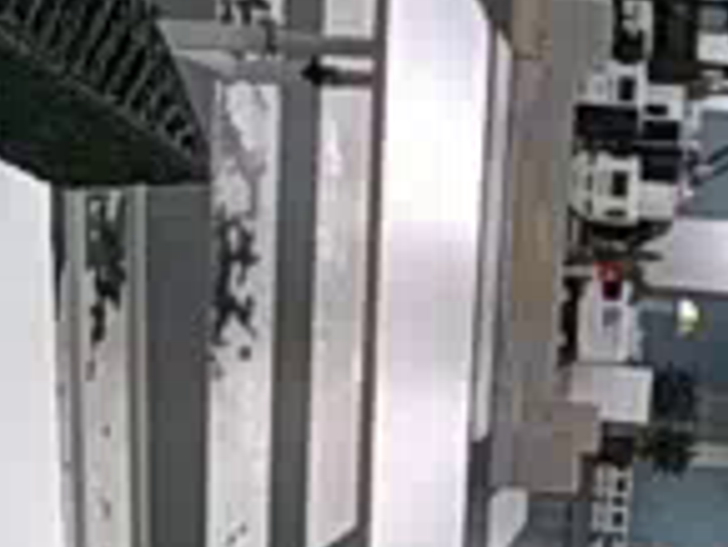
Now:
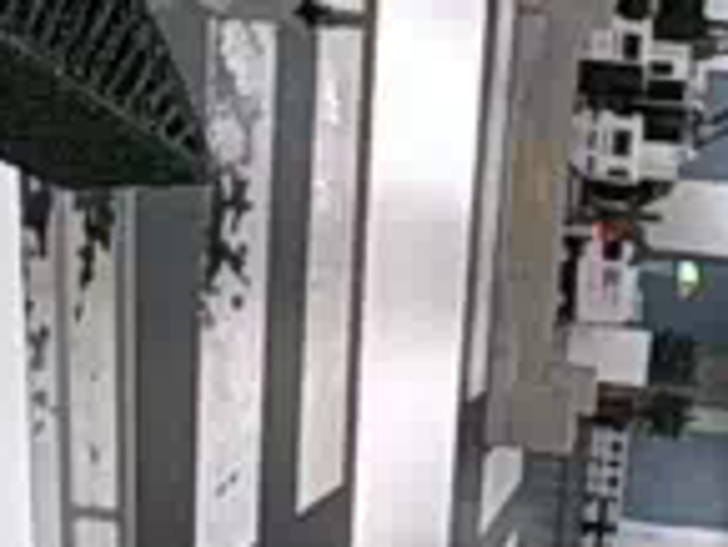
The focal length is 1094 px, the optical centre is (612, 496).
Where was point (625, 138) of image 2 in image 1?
[622, 178]
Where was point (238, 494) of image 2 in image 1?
[248, 543]
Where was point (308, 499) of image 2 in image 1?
[318, 545]
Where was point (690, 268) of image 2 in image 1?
[689, 305]
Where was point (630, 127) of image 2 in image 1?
[627, 168]
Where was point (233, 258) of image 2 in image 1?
[240, 310]
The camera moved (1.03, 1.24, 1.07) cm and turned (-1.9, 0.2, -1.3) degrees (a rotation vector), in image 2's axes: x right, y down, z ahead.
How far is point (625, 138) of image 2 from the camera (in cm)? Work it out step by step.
In image 1: (622, 178)
Lens distortion: small
Without the rotation = (622, 178) rotated by (1.9, -0.2, 1.3) degrees = (626, 139)
Parallax in x = 626 - 625 = 1 px, too small to triangulate
Estimated depth ≈ 903.2 cm
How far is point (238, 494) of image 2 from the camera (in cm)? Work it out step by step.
In image 1: (248, 543)
Lens distortion: small
Without the rotation = (248, 543) rotated by (1.9, -0.2, 1.3) degrees = (243, 498)
Parallax in x = 243 - 238 = 5 px, too small to triangulate
Estimated depth ≈ 288.4 cm
